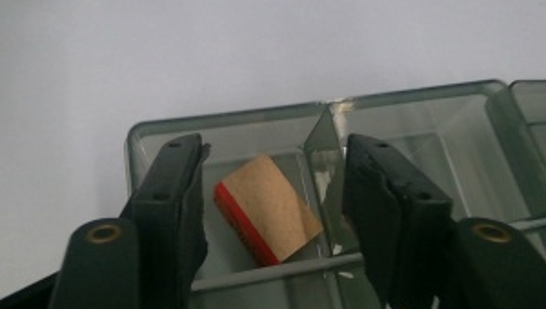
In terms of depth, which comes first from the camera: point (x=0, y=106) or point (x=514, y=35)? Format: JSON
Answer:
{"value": "point (x=0, y=106)"}
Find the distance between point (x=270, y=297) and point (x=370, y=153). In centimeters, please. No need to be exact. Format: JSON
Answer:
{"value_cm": 8}
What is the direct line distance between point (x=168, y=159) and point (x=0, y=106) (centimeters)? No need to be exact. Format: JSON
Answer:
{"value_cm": 11}
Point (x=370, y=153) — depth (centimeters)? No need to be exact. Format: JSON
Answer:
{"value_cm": 9}
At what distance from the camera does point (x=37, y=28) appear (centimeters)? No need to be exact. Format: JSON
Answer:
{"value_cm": 17}
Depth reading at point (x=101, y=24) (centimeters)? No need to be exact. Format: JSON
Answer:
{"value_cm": 17}
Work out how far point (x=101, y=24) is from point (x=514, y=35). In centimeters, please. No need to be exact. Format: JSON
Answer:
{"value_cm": 21}
